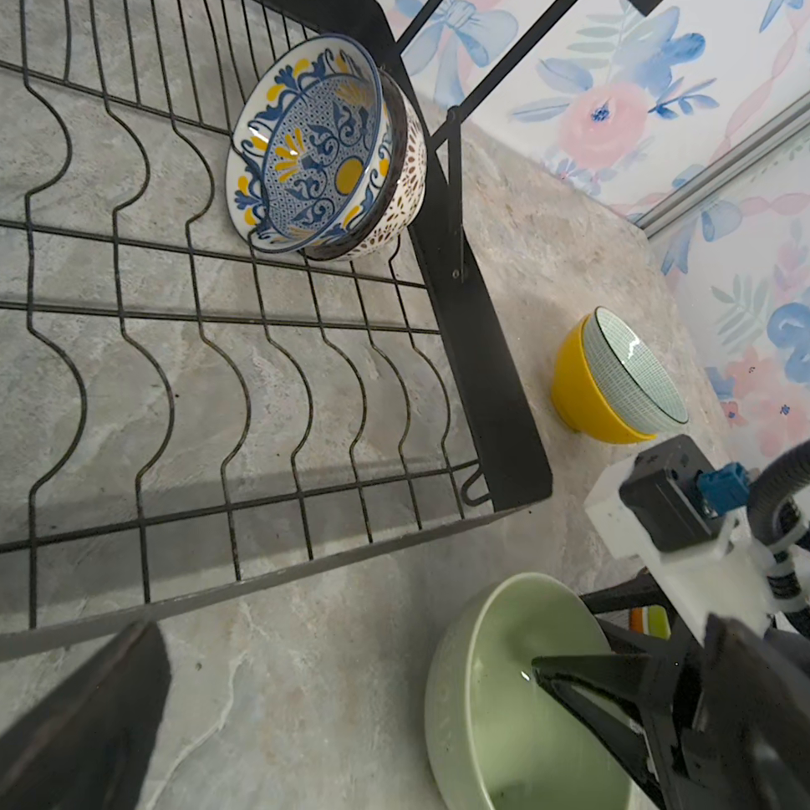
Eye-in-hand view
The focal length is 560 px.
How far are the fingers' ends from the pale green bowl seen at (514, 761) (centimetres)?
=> 26.0 cm
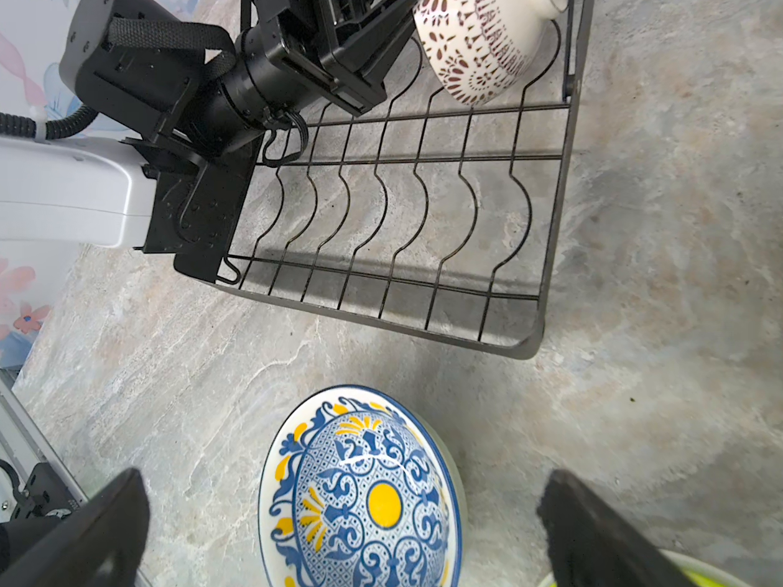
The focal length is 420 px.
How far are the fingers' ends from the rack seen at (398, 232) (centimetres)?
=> 25.8 cm
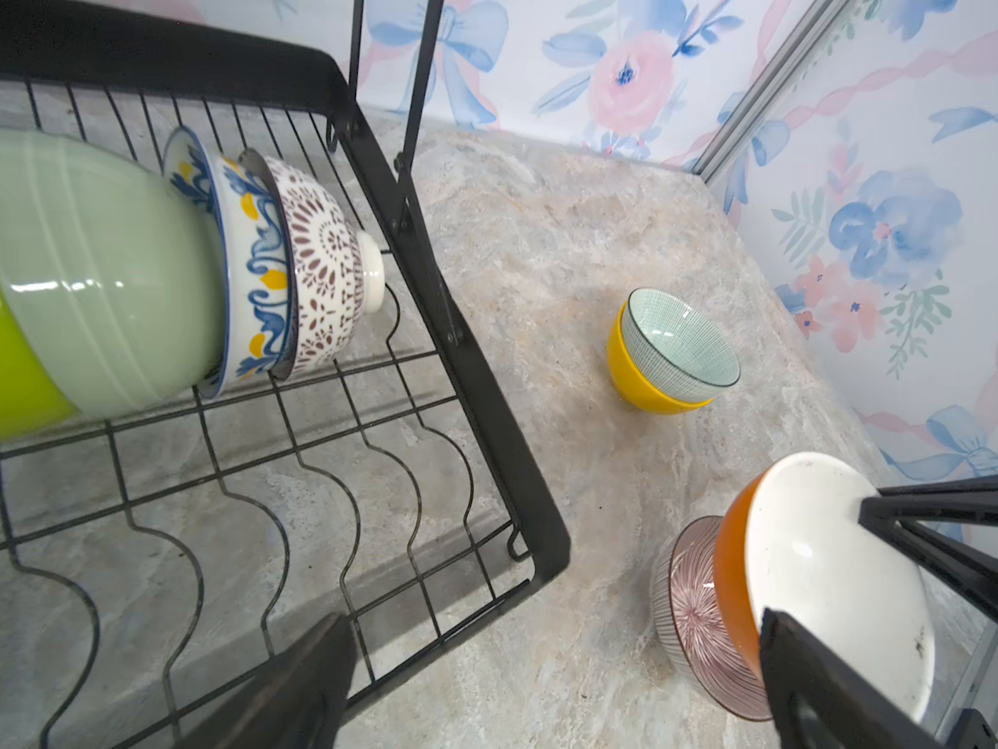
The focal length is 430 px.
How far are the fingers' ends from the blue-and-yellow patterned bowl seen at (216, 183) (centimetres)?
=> 20.4 cm
